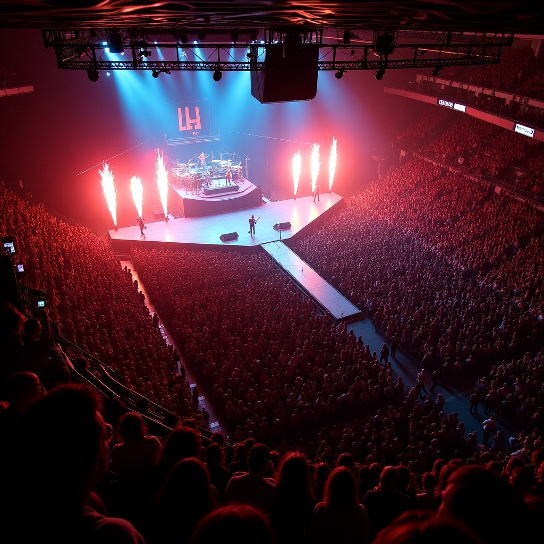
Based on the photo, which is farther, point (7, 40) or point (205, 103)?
point (205, 103)

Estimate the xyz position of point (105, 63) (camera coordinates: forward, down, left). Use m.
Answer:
(12.09, -5.89, 4.70)

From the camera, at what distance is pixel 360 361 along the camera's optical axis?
37.6 ft

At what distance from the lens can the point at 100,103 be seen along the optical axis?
2423 centimetres

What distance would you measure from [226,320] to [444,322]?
22.0ft

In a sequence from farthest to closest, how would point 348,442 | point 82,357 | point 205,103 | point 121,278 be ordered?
point 205,103, point 121,278, point 348,442, point 82,357

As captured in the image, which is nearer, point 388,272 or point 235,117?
point 388,272

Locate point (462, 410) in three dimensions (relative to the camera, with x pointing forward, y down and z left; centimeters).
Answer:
(1127, 366, -501)

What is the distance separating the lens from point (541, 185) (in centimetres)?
1859

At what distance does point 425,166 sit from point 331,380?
711 inches

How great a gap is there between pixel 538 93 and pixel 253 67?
1578cm

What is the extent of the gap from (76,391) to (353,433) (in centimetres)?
858

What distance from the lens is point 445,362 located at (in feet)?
39.3

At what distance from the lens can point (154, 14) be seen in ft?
12.5

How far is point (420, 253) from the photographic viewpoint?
18094mm

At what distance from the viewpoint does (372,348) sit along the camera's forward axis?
14031 millimetres

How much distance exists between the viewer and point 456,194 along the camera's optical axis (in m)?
21.2

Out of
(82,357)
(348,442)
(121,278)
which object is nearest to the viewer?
(82,357)

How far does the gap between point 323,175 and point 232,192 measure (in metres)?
7.99

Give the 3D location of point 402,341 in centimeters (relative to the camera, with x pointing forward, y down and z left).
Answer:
(1327, 215, -406)

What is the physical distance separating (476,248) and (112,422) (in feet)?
51.5

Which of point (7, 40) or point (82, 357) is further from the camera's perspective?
point (7, 40)

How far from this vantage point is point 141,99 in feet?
85.1
